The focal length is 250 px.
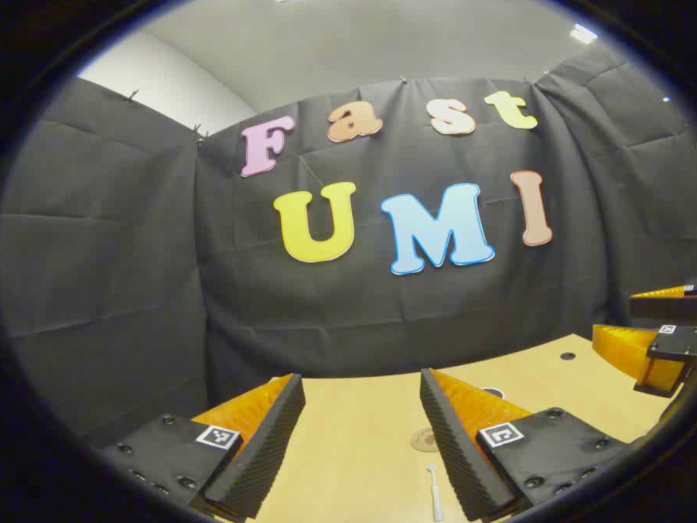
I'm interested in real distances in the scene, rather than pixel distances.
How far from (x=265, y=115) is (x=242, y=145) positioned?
0.259 m

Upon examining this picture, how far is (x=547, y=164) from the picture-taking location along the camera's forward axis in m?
0.742

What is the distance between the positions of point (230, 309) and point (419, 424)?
0.987 meters

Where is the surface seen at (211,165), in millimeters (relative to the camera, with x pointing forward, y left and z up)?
(1198, 814, 634)

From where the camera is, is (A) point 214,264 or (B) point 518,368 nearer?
(B) point 518,368

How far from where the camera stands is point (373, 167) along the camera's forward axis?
1.010m

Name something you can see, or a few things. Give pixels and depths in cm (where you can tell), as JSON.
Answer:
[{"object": "white toothbrush", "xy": [435, 492]}, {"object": "coaster", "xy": [423, 440], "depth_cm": 44.7}, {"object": "desk", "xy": [346, 442], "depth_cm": 49.1}]

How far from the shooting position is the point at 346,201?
1.020 meters

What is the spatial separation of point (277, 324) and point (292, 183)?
0.729m

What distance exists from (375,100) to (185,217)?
1.240 m

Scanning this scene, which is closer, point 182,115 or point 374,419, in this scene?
point 374,419

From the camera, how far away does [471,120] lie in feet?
2.804

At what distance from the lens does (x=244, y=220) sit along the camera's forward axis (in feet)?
3.654

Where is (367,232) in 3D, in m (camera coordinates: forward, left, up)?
(0.995, -0.078, 0.134)

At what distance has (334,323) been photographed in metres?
0.989

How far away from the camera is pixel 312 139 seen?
108.3 centimetres

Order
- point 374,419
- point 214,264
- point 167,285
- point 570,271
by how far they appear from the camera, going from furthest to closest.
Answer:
point 214,264
point 167,285
point 570,271
point 374,419

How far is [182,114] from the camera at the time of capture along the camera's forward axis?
128.1 centimetres
